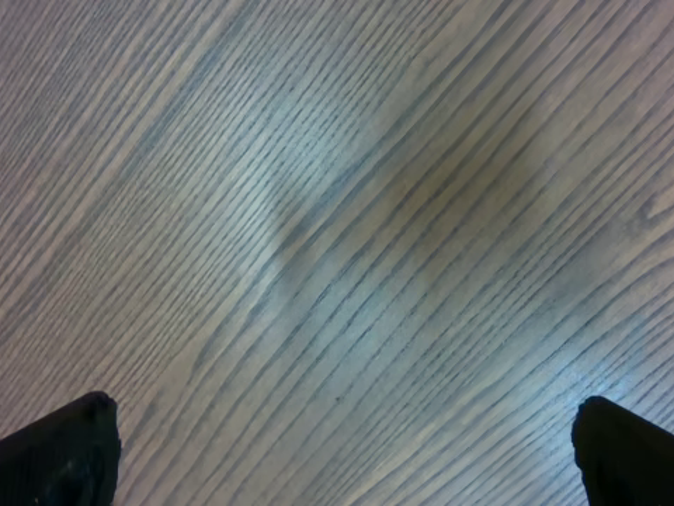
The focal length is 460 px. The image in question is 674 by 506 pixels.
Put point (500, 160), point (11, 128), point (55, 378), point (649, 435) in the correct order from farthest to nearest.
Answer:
point (55, 378) → point (11, 128) → point (500, 160) → point (649, 435)

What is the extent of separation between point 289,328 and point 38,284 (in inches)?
5.30

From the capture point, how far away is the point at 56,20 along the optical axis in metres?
0.214

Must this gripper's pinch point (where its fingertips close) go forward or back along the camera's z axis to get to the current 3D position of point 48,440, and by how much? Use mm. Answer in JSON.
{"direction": "back", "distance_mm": 22}

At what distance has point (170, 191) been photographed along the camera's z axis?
0.226 meters

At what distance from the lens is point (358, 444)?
0.808 feet

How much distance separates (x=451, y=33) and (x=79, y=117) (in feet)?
0.588

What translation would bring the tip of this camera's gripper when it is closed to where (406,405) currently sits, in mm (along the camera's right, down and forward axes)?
(33, 46, 143)

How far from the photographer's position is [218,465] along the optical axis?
258mm

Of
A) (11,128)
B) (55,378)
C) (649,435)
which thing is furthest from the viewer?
(55,378)

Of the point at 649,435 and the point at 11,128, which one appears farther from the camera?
the point at 11,128

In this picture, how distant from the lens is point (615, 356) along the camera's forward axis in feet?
0.726

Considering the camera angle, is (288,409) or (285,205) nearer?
(285,205)

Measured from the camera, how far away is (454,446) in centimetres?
24.1

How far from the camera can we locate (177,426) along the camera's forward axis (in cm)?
25.5

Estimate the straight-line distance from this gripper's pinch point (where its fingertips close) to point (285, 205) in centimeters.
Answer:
14.2

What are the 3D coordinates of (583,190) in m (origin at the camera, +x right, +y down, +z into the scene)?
(0.115, -0.029, 0.206)

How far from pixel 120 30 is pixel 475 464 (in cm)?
28.0

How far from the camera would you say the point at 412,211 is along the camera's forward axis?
0.216 metres

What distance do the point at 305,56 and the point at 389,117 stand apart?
1.84 inches

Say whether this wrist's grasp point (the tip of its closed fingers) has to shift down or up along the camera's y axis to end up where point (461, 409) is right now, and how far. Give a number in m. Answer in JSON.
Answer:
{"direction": "down", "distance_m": 0.047}

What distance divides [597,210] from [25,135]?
0.910 ft

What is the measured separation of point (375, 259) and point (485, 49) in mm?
107

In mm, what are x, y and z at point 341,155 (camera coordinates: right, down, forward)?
(3, -46, 214)

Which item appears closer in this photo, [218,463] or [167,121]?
[167,121]

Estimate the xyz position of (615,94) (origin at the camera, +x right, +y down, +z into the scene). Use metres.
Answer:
(0.125, -0.071, 0.196)

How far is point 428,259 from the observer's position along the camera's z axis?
22.1 cm
